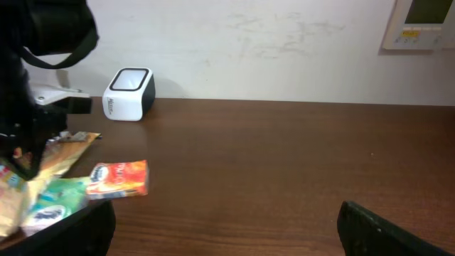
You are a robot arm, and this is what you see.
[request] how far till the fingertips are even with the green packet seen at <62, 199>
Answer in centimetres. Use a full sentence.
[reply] The forward offset of the green packet seen at <62, 199> from the gripper's fingertips along the tool axis is 14.6 cm.
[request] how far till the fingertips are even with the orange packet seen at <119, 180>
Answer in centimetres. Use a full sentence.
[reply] The forward offset of the orange packet seen at <119, 180> from the gripper's fingertips along the tool axis is 18.2 cm.
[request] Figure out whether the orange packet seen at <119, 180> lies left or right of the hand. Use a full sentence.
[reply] To grasp the orange packet seen at <119, 180>, the jaws have to slide left.
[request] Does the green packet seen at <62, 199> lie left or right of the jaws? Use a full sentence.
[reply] Relative to my fingers, the green packet seen at <62, 199> is on my left.
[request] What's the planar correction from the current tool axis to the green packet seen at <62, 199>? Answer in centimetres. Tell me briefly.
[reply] You'd move 20.3 cm to the left and 12.7 cm down.
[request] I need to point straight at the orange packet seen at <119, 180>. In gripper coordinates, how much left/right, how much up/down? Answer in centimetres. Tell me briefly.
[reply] You'd move 14.6 cm to the left and 12.5 cm down.
